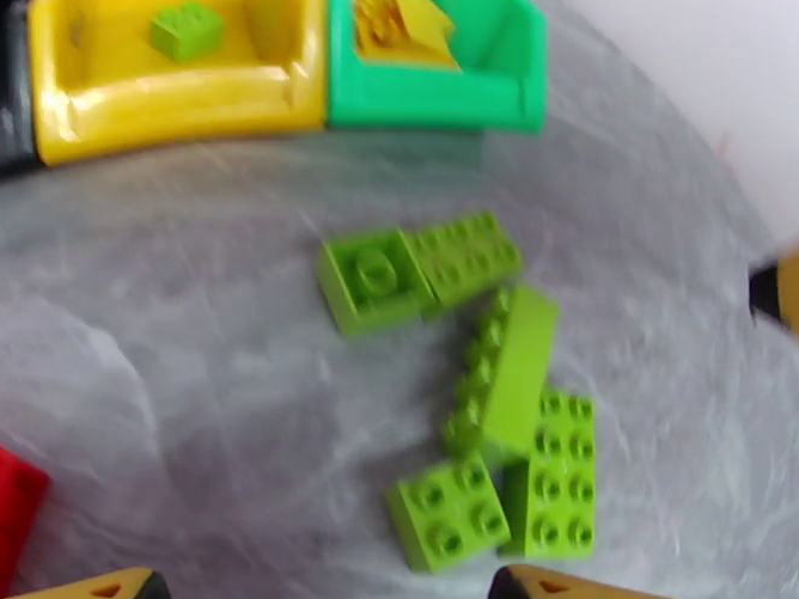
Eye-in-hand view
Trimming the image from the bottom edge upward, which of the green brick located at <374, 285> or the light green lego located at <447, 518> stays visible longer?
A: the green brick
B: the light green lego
A
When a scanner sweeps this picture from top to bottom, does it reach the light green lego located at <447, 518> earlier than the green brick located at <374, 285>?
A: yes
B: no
B
